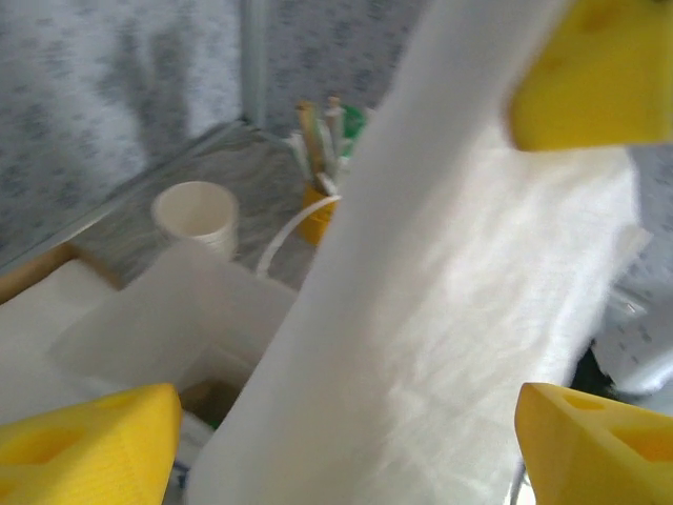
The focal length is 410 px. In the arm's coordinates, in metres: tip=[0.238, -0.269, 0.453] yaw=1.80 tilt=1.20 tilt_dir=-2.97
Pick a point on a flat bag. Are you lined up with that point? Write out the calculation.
Flat bag: at (421, 316)
Spot straight below the gripper: (333, 444)
Error right in the picture: about 0.020 m
Error up in the picture: about 0.025 m
Picture right, in the arm's axes = (cos(yaw), sin(yaw)) = (cos(1.80), sin(1.80)) = (-0.227, 0.974)
Picture up, in the arm's axes = (-sin(yaw), cos(yaw)) = (-0.974, -0.227)
Move = error right * picture right + error up * picture up = 0.020 * (-0.227, 0.974) + 0.025 * (-0.974, -0.227) = (-0.029, 0.014) m
Goal = tip + move = (0.238, -0.269) + (-0.029, 0.014) = (0.209, -0.255) m
Length of the move = sqrt((-0.029)^2 + 0.014^2) = 0.032 m
Lined up (within 0.02 m)? 0.032 >= 0.02, so no
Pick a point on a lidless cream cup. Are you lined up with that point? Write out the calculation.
Lidless cream cup: at (195, 215)
Spot straight below the gripper: (333, 444)
Error right in the picture: about -0.145 m
Error up in the picture: about 0.331 m
Picture right, in the arm's axes = (cos(yaw), sin(yaw)) = (cos(1.80), sin(1.80)) = (-0.227, 0.974)
Picture up, in the arm's axes = (-sin(yaw), cos(yaw)) = (-0.974, -0.227)
Move = error right * picture right + error up * picture up = -0.145 * (-0.227, 0.974) + 0.331 * (-0.974, -0.227) = (-0.289, -0.216) m
Goal = tip + move = (0.238, -0.269) + (-0.289, -0.216) = (-0.051, -0.485) m
Length of the move = sqrt((-0.289)^2 + (-0.216)^2) = 0.361 m
Lined up (within 0.02 m)? 0.361 >= 0.02, so no
